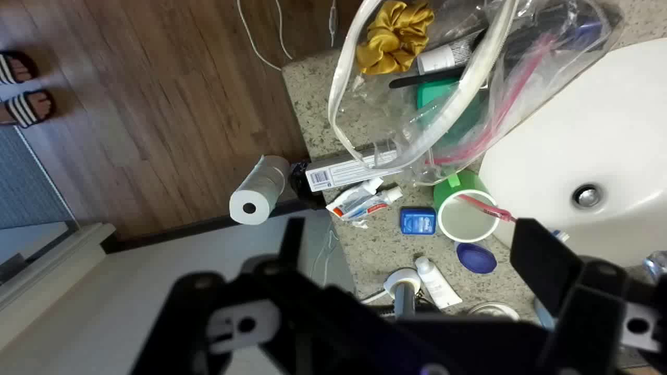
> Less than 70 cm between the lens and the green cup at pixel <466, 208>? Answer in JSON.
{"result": true}
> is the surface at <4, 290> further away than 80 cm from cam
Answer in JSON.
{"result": true}
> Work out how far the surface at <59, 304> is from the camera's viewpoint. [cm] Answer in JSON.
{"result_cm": 137}
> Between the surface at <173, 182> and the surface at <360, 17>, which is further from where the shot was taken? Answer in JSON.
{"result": "surface at <173, 182>"}
